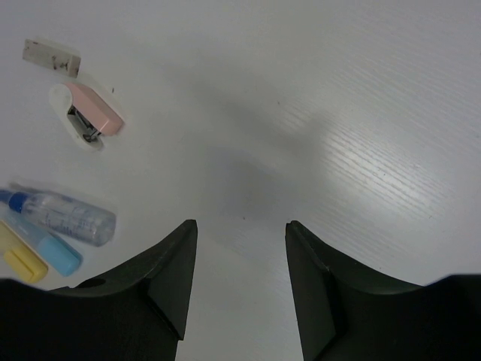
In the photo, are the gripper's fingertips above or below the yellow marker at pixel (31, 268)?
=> The gripper's fingertips appear above the yellow marker at pixel (31, 268) in the photo.
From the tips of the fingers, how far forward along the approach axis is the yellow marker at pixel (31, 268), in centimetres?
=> About 6.2 centimetres.
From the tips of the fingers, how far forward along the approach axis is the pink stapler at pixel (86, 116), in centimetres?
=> About 14.1 centimetres.
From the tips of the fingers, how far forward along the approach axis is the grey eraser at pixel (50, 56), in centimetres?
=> About 20.1 centimetres.
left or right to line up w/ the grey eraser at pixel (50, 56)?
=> Easy: left.
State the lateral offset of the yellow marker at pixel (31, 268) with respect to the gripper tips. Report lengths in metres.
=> From here, 0.234 metres left.
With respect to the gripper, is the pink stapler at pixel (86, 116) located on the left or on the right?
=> Left, I think.
